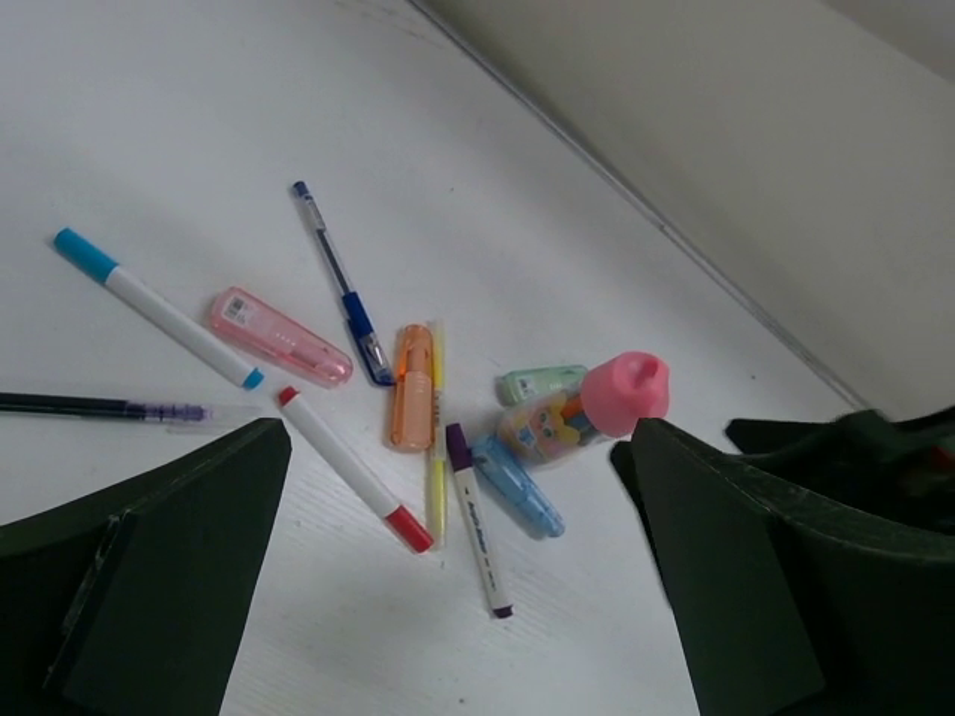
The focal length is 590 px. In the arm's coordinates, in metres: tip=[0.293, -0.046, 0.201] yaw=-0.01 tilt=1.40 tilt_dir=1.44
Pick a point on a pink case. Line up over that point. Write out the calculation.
Pink case: pixel (243, 319)
Spot straight below the gripper: (266, 545)
Gap right in the picture ≈ -0.033 m
Gap up in the picture ≈ 0.116 m
Picture right, in the arm's axes = (cos(yaw), sin(yaw)) = (cos(-0.01), sin(-0.01)) = (1.000, -0.010)
Picture up, in the arm's axes = (-sin(yaw), cos(yaw)) = (0.010, 1.000)
Move = gap right × picture right + gap up × picture up = -0.033 × (1.000, -0.010) + 0.116 × (0.010, 1.000) = (-0.032, 0.116) m
Target = tip + move = (0.293, -0.046) + (-0.032, 0.116) = (0.261, 0.070) m
Length of the move = √((-0.032)² + 0.116²) = 0.120 m
Lined up already (within 0.02 m)? 0.120 ≥ 0.02, so no
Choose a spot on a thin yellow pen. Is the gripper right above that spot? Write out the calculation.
Thin yellow pen: pixel (436, 500)
Spot straight below the gripper: (266, 545)
Gap right in the picture ≈ 0.095 m
Gap up in the picture ≈ 0.035 m
Picture right, in the arm's axes = (cos(yaw), sin(yaw)) = (cos(-0.01), sin(-0.01)) = (1.000, -0.010)
Picture up, in the arm's axes = (-sin(yaw), cos(yaw)) = (0.010, 1.000)
Move = gap right × picture right + gap up × picture up = 0.095 × (1.000, -0.010) + 0.035 × (0.010, 1.000) = (0.095, 0.034) m
Target = tip + move = (0.293, -0.046) + (0.095, 0.034) = (0.388, -0.012) m
Length of the move = √(0.095² + 0.034²) = 0.101 m
Lined up (within 0.02 m)? 0.101 ≥ 0.02, so no
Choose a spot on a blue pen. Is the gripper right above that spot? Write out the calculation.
Blue pen: pixel (360, 324)
Spot straight below the gripper: (266, 545)
Gap right in the picture ≈ 0.035 m
Gap up in the picture ≈ 0.136 m
Picture right, in the arm's axes = (cos(yaw), sin(yaw)) = (cos(-0.01), sin(-0.01)) = (1.000, -0.010)
Picture up, in the arm's axes = (-sin(yaw), cos(yaw)) = (0.010, 1.000)
Move = gap right × picture right + gap up × picture up = 0.035 × (1.000, -0.010) + 0.136 × (0.010, 1.000) = (0.036, 0.136) m
Target = tip + move = (0.293, -0.046) + (0.036, 0.136) = (0.329, 0.090) m
Length of the move = √(0.036² + 0.136²) = 0.141 m
Lined up (within 0.02 m)? 0.141 ≥ 0.02, so no
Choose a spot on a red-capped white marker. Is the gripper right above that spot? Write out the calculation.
Red-capped white marker: pixel (346, 463)
Spot straight below the gripper: (266, 545)
Gap right in the picture ≈ 0.037 m
Gap up in the picture ≈ 0.048 m
Picture right, in the arm's axes = (cos(yaw), sin(yaw)) = (cos(-0.01), sin(-0.01)) = (1.000, -0.010)
Picture up, in the arm's axes = (-sin(yaw), cos(yaw)) = (0.010, 1.000)
Move = gap right × picture right + gap up × picture up = 0.037 × (1.000, -0.010) + 0.048 × (0.010, 1.000) = (0.037, 0.048) m
Target = tip + move = (0.293, -0.046) + (0.037, 0.048) = (0.330, 0.002) m
Length of the move = √(0.037² + 0.048²) = 0.061 m
Lined up (within 0.02 m)? 0.061 ≥ 0.02, so no
